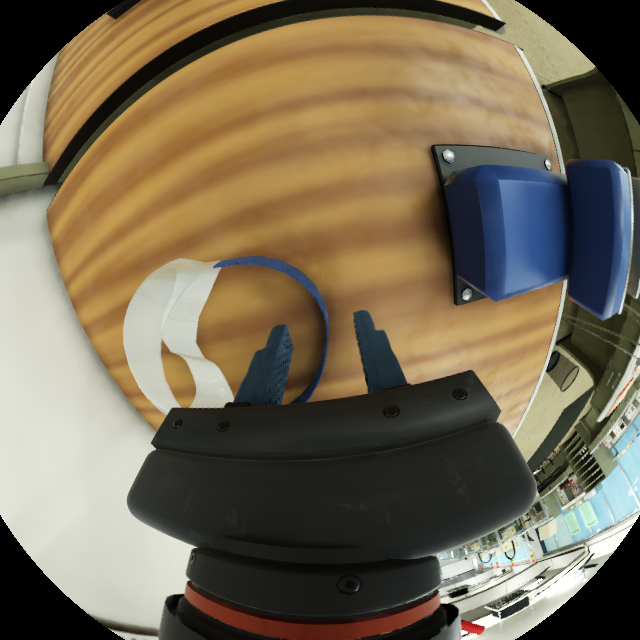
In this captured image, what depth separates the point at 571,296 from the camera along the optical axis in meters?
0.10

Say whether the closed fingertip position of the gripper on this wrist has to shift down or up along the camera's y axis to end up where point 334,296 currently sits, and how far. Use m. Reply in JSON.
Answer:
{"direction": "up", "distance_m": 0.026}

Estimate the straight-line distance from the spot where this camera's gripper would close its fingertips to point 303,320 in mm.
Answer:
44

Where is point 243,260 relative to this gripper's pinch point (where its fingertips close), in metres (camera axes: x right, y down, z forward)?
(-0.050, -0.045, -0.019)

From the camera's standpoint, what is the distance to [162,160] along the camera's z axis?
0.13 metres

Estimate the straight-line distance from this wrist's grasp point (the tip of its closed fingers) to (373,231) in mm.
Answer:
84

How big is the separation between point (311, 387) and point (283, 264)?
0.398 feet

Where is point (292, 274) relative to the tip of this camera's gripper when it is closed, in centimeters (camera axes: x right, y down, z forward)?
(-1.9, -3.7, -0.9)

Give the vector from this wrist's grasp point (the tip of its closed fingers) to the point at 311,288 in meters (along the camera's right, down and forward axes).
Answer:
(-0.007, -0.029, 0.003)

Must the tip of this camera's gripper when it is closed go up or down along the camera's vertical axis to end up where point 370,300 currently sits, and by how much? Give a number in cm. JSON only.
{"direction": "up", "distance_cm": 2.3}

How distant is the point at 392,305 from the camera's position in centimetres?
18.5

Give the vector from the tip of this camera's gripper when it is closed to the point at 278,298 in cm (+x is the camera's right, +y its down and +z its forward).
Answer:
(-3.6, -2.5, 3.2)

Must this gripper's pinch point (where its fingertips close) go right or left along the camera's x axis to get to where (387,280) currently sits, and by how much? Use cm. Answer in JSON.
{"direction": "right", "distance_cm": 5.3}

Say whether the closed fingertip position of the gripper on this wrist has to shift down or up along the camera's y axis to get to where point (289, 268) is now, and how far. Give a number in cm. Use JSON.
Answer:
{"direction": "up", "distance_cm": 4.2}

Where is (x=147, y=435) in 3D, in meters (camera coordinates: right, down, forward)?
(-0.308, 0.206, 0.283)

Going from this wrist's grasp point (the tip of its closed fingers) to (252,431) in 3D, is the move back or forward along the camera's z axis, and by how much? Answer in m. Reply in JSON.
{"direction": "back", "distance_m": 0.095}

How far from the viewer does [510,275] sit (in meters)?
0.10

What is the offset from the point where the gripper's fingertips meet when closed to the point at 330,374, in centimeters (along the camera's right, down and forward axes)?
(0.9, 4.7, 6.7)
